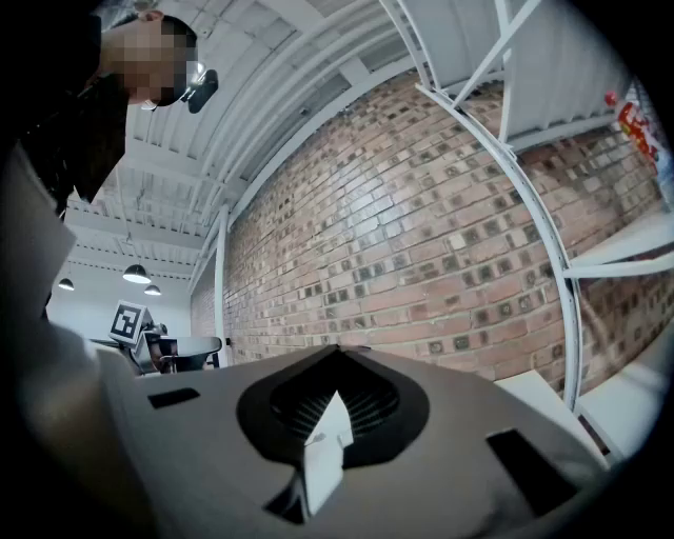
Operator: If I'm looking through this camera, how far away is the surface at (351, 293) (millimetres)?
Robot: Approximately 643 millimetres.
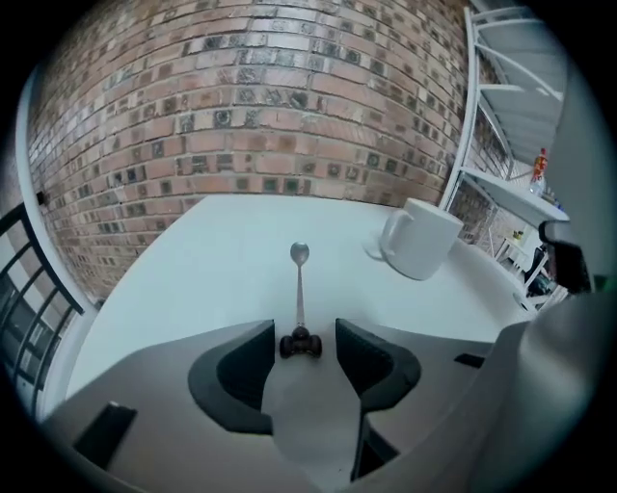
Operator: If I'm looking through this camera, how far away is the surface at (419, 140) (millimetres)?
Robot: Approximately 384 millimetres.
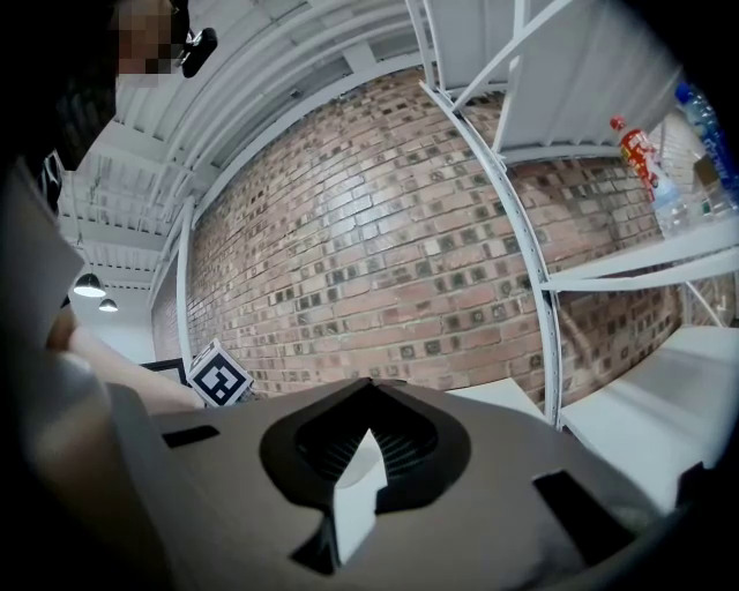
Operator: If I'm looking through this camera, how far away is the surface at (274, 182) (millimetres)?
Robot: Approximately 832 millimetres.
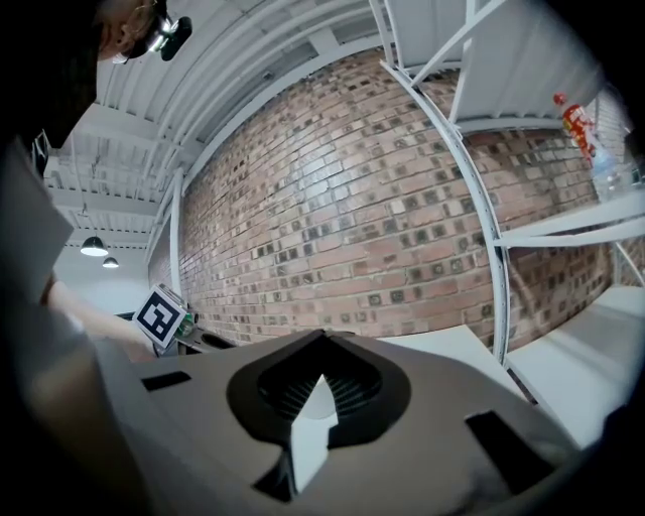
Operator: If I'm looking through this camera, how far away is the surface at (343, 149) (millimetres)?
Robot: Approximately 577 millimetres.
